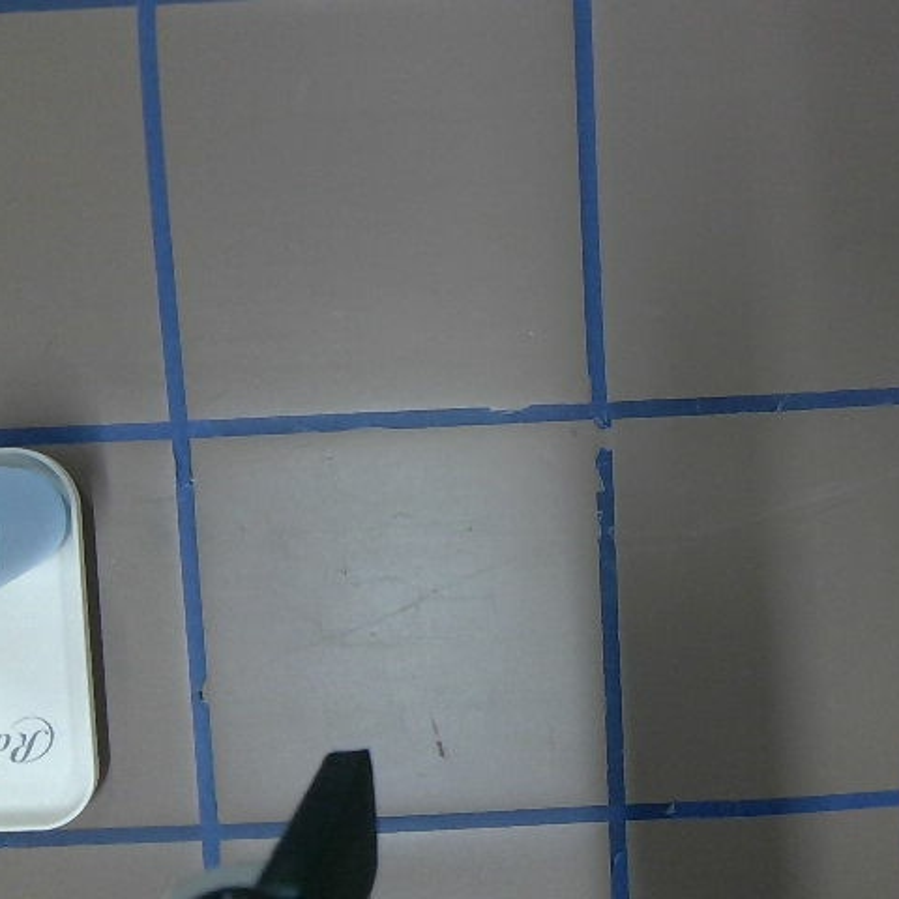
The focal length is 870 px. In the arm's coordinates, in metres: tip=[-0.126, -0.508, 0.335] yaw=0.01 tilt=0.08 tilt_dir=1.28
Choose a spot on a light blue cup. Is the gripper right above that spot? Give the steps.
Light blue cup: at (14, 510)
Spot straight below the gripper: (580, 530)
Gap right in the image: about -0.286 m
Gap up in the image: about 0.025 m
Image right, in the arm's axes = (cos(yaw), sin(yaw)) = (cos(0.01), sin(0.01)) = (1.000, 0.010)
Image up, in the arm's axes = (-sin(yaw), cos(yaw)) = (-0.010, 1.000)
Move = gap right * image right + gap up * image up = -0.286 * (1.000, 0.010) + 0.025 * (-0.010, 1.000) = (-0.286, 0.022) m
New position = tip + move = (-0.126, -0.508) + (-0.286, 0.022) = (-0.412, -0.486) m
Length of the move = sqrt((-0.286)^2 + 0.022^2) = 0.287 m
Lined up (within 0.02 m)? 0.287 >= 0.02, so no
